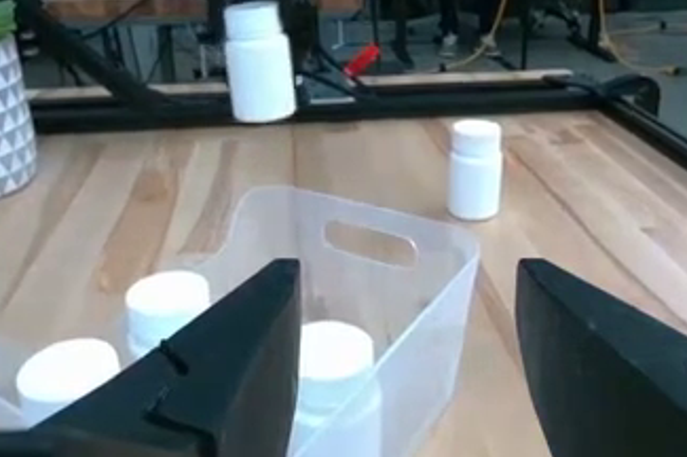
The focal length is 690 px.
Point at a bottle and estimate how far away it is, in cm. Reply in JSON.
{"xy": [476, 136], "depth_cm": 50.9}
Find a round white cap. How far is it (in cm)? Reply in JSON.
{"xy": [335, 341], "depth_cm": 26.7}
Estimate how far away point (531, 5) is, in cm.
387.9
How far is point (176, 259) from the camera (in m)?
0.481
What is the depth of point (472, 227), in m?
0.522
